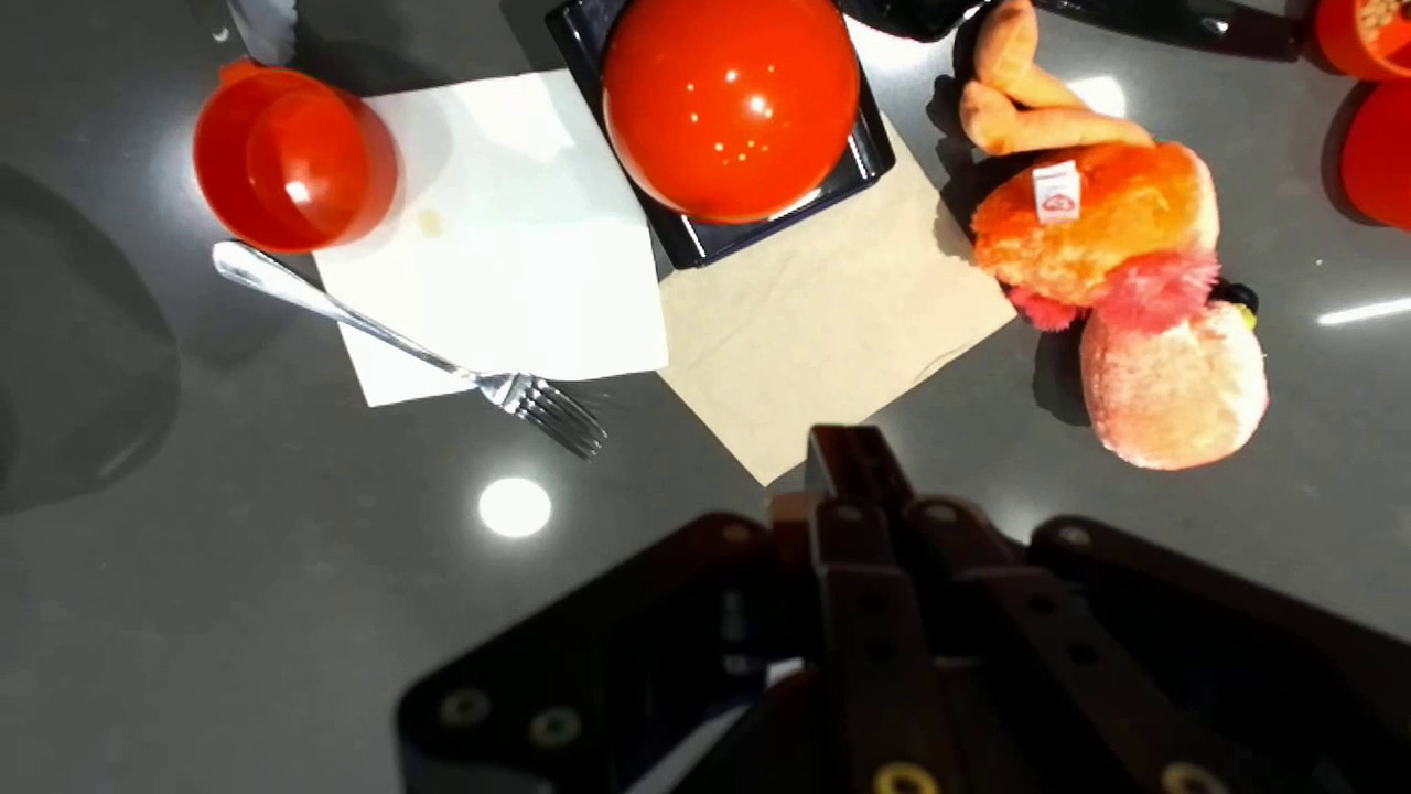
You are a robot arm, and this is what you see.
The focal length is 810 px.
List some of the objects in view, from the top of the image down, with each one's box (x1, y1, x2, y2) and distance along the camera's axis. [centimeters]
1. black square plate: [546, 0, 895, 269], 30.4 cm
2. orange flamingo plush toy: [960, 0, 1268, 470], 36.3 cm
3. red bowl: [603, 0, 860, 224], 26.0 cm
4. red plastic cup: [193, 61, 398, 255], 36.5 cm
5. white napkin: [314, 69, 667, 406], 39.0 cm
6. brown paper napkin: [660, 146, 1014, 484], 41.2 cm
7. silver fork: [212, 240, 606, 460], 42.6 cm

